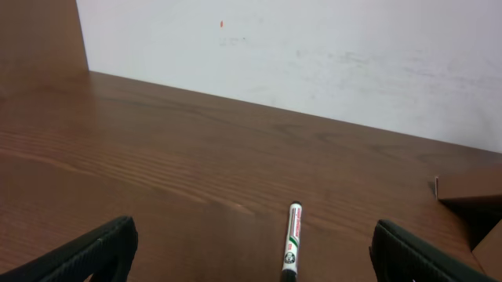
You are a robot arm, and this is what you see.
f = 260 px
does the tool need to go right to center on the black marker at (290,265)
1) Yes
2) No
1
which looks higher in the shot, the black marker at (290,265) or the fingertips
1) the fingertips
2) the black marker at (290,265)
1
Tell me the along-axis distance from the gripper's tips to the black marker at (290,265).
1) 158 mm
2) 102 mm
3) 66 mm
2
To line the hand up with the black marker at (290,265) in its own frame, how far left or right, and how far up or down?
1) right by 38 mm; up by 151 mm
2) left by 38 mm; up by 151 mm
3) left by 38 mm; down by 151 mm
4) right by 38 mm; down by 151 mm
4
